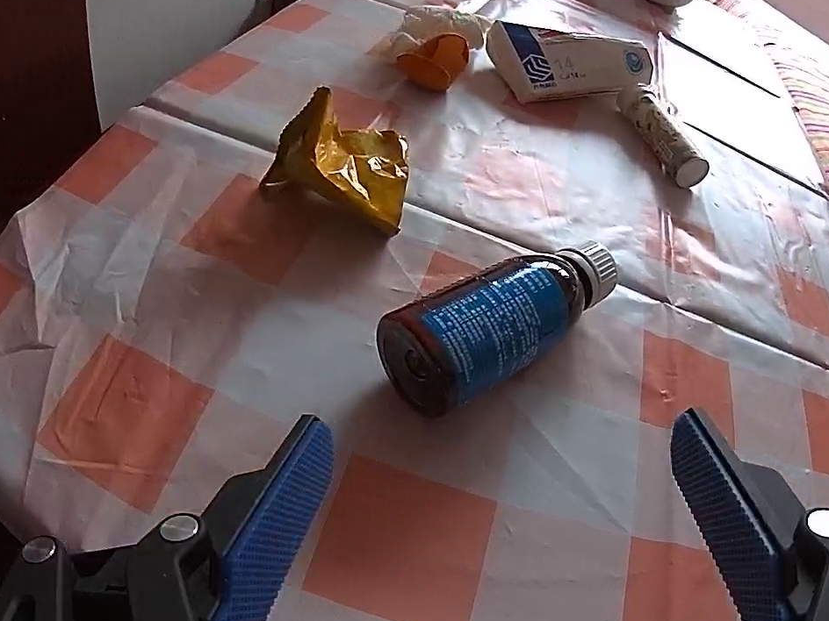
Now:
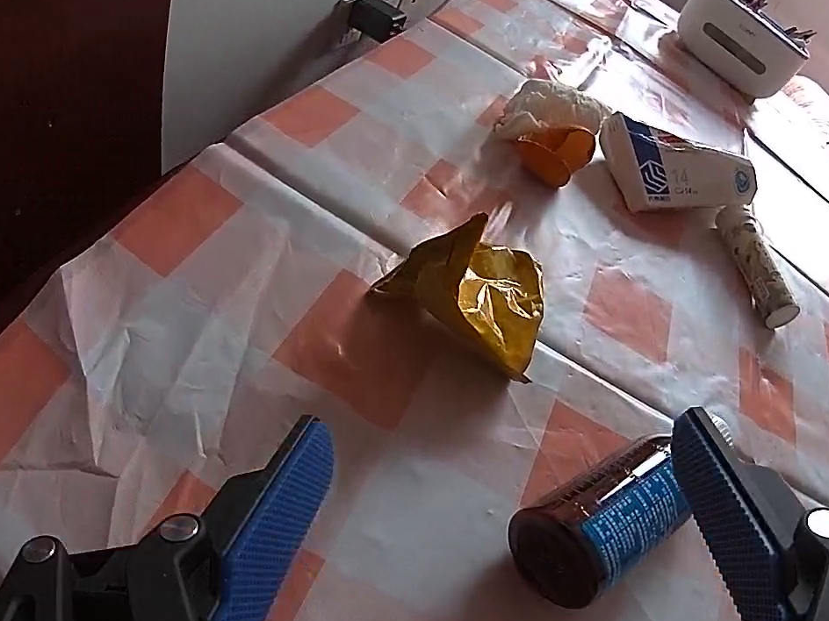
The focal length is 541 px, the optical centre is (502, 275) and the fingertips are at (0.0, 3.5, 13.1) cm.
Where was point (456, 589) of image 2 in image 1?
[335, 411]
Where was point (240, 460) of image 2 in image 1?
[149, 321]
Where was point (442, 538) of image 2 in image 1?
[322, 367]
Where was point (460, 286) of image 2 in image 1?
[316, 155]
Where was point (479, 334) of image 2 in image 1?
[343, 192]
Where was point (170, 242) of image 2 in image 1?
[100, 180]
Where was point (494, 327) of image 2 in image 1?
[357, 186]
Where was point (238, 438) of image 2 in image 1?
[149, 305]
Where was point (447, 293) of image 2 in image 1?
[306, 160]
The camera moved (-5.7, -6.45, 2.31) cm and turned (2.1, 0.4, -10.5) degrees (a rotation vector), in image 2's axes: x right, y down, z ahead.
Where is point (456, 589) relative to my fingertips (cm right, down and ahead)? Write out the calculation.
In image 1: (335, 411)
Lens distortion: too large to triangulate
Depth by eye ~ 16.6 cm
Right of the camera ~ -1.6 cm
Down from the camera ~ 11.0 cm
From the fingertips = (right, down, depth) - fingertips = (-1.6, 11.0, 16.6) - (0.0, 3.5, 13.1) = (-1.6, 7.5, 3.5) cm
Would closing now pinch that exact spot? no
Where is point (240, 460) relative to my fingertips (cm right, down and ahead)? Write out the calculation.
In image 1: (149, 321)
Lens distortion: too large to triangulate
Depth by eye ~ 16.0 cm
Right of the camera ~ -8.9 cm
Down from the camera ~ 6.3 cm
From the fingertips = (right, down, depth) - fingertips = (-8.9, 6.3, 16.0) - (0.0, 3.5, 13.1) = (-8.9, 2.8, 2.9) cm
Would closing now pinch that exact spot? no
